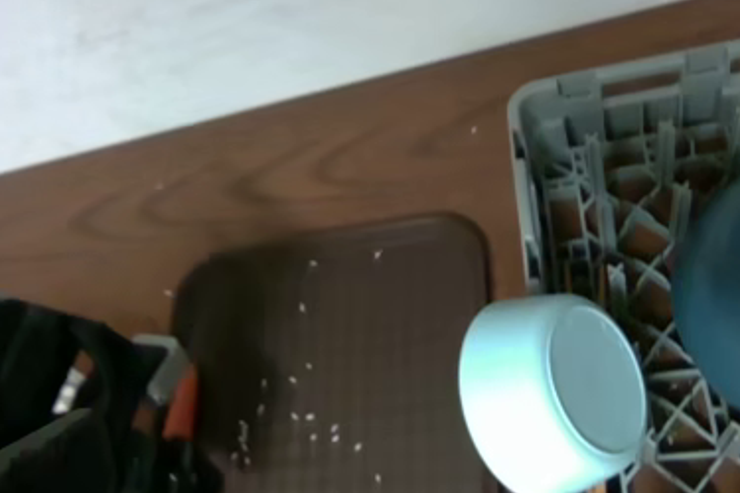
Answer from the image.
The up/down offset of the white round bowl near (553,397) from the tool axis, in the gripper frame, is 14.1 cm down.
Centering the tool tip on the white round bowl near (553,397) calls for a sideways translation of 5.6 cm to the right.
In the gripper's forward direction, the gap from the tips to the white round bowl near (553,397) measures 18.6 cm.
